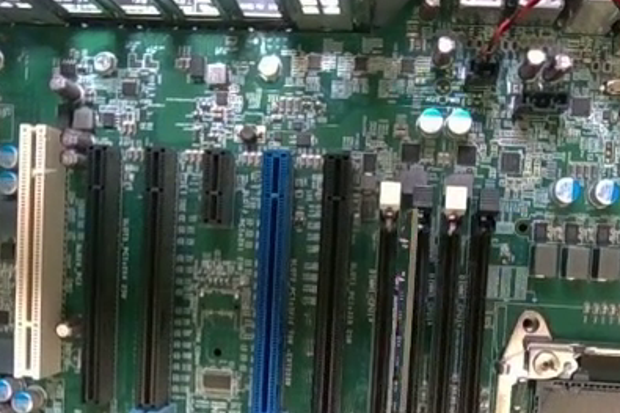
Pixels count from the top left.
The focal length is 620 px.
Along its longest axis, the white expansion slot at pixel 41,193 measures 8.4cm.
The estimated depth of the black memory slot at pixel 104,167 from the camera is 20.9cm.
